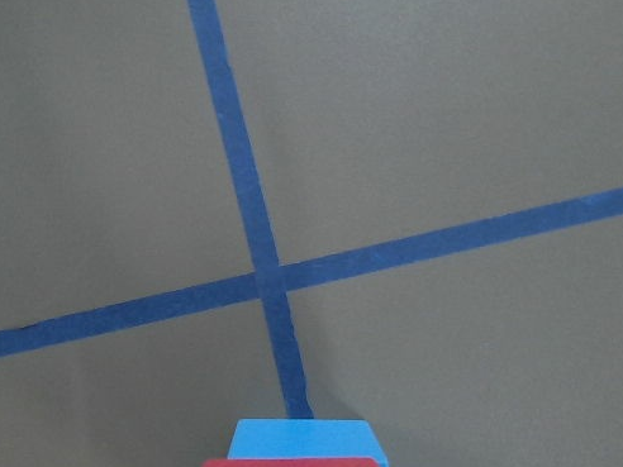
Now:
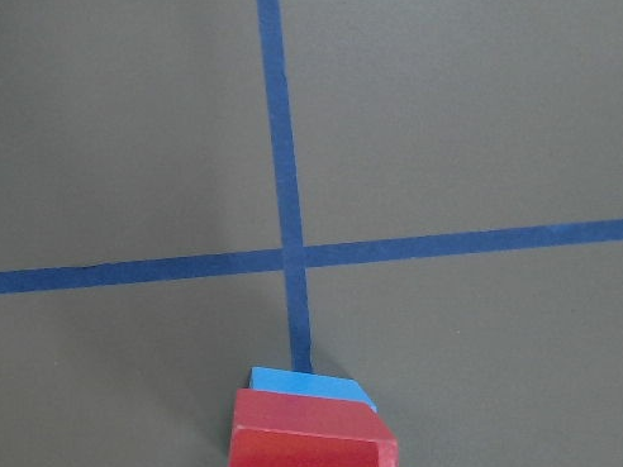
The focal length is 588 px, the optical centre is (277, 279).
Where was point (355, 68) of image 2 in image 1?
[312, 44]
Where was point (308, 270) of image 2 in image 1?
[290, 293]
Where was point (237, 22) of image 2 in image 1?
[163, 11]
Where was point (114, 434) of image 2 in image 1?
out of view
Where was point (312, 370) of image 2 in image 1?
[311, 414]
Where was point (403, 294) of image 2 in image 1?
[410, 307]
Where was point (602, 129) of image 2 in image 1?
out of view
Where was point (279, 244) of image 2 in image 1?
[250, 268]
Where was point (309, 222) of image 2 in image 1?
[283, 235]
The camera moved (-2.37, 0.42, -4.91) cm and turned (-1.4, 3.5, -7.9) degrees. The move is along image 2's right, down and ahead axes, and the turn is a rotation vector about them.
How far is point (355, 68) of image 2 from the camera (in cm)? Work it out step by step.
Same point in image 1: (312, 44)
Lens distortion: small
Corrected for the turn = (312, 44) rotated by (1.4, -3.5, 7.9) degrees = (309, 33)
Shift in x = 309 - 355 = -46 px
Pixels from centre = 309 - 277 = 32 px
Depth = (focal length * move right - pixels from centre * move ahead) / shift = (588 * (-2.37) - 32 * (-4.91)) / (-46) = (-1393.56 - (-157.12)) / (-46) = -1236.44 / (-46) = 26.9 cm
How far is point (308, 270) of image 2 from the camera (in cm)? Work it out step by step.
Same point in image 1: (290, 293)
Lens distortion: small
Corrected for the turn = (290, 293) rotated by (1.4, -3.5, 7.9) degrees = (253, 278)
Shift in x = 253 - 308 = -55 px
Pixels from centre = 253 - 277 = -24 px
Depth = (focal length * move right - pixels from centre * move ahead) / shift = (588 * (-2.37) - (-24) * (-4.91)) / (-55) = (-1393.56 - 117.84) / (-55) = -1511.4 / (-55) = 27.5 cm
